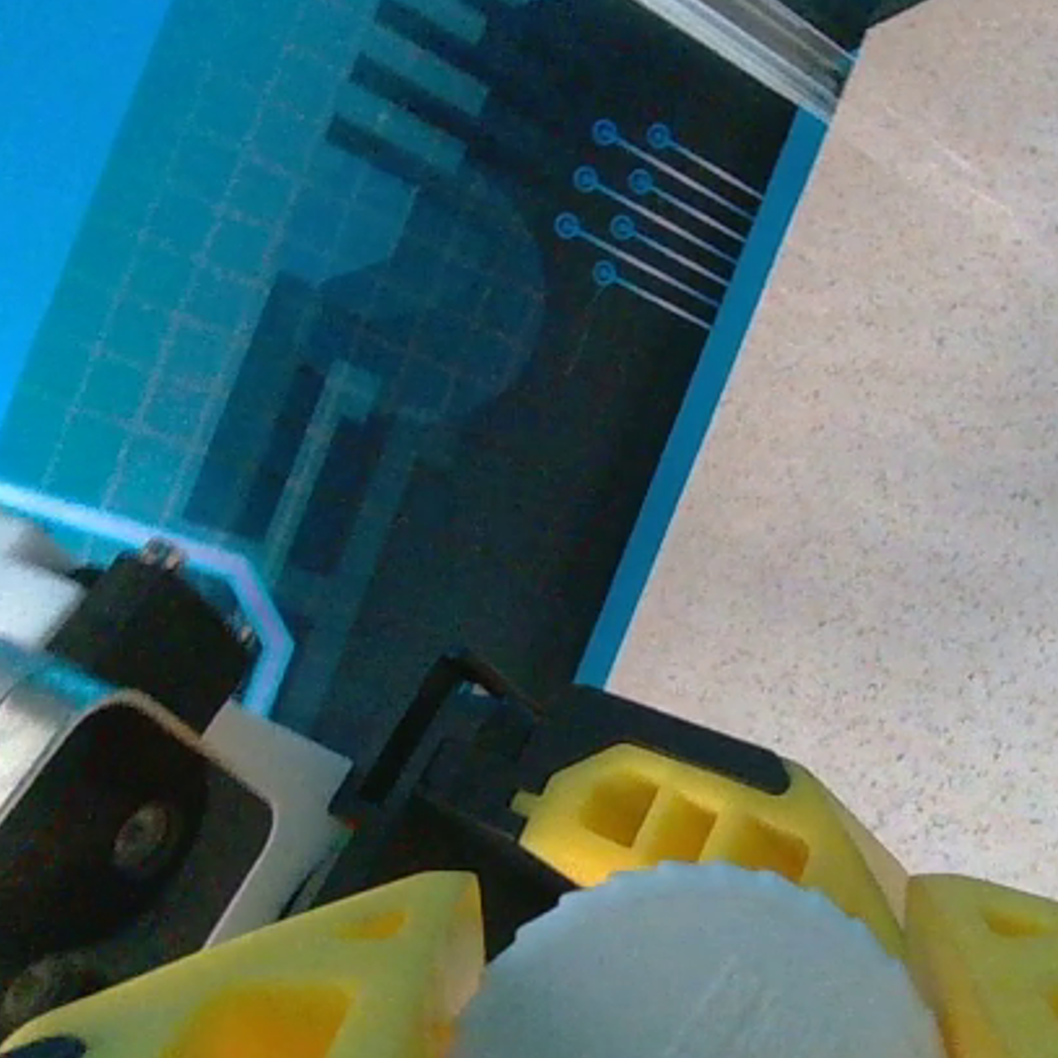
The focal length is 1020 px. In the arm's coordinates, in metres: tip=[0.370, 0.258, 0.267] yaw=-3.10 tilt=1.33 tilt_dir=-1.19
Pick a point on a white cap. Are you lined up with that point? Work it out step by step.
White cap: at (692, 1020)
Spot straight below the gripper: (697, 926)
Offset right in the image ≈ 0.012 m
Offset up in the image ≈ -0.013 m
Image right, in the arm's axes = (cos(yaw), sin(yaw)) = (cos(-3.10), sin(-3.10)) = (-0.999, -0.042)
Image up, in the arm's axes = (-sin(yaw), cos(yaw)) = (0.042, -0.999)
Move = offset right × image right + offset up × image up = 0.012 × (-0.999, -0.042) + (-0.013) × (0.042, -0.999) = (-0.013, 0.012) m
New position = tip + move = (0.370, 0.258) + (-0.013, 0.012) = (0.357, 0.270) m
Distance to move = √((-0.013)² + 0.012²) = 0.018 m
Lined up (within 0.02 m)? 0.018 < 0.02, so yes
